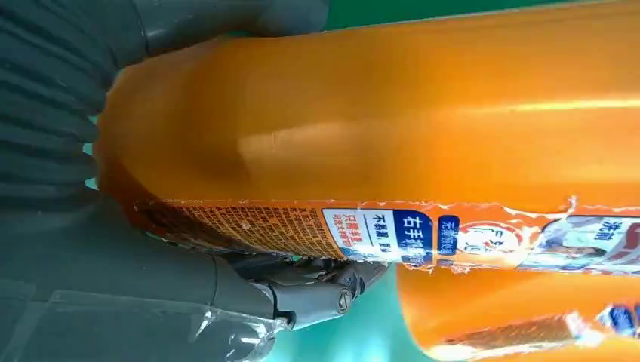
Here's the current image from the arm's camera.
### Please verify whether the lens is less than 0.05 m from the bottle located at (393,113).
no

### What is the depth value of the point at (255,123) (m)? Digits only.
0.080

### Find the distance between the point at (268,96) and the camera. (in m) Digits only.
0.081

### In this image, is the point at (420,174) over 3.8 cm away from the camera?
yes

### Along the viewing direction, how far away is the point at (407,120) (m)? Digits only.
0.069

